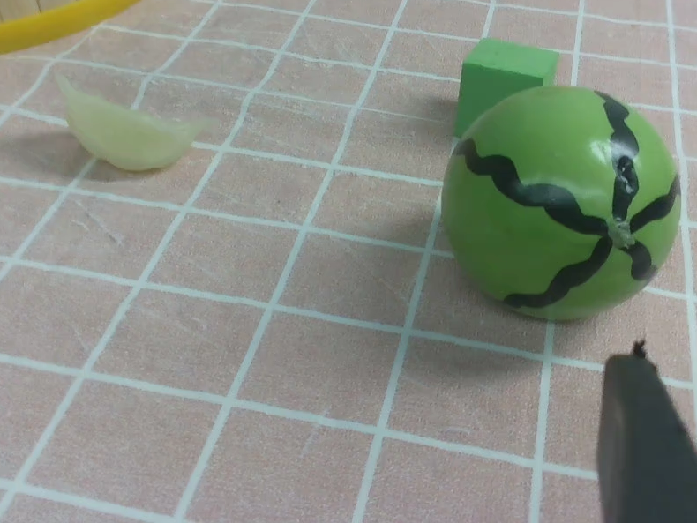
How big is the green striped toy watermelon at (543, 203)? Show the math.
Actual span ≈ 6.3 cm
Edges: (442, 203), (678, 203)
Span in the image = 678 - 442 = 236 px
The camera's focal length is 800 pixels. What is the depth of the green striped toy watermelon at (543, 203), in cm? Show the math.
Depth = focal length · actual span / span in the image = 800 · 6.3 / 236 = 21.4 cm
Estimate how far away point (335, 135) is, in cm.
31.6
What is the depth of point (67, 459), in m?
0.21
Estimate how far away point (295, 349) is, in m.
0.24
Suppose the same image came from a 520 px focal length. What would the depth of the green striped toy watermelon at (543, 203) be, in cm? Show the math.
Depth = focal length · actual span / span in the image = 520 · 6.3 / 236 = 13.9 cm
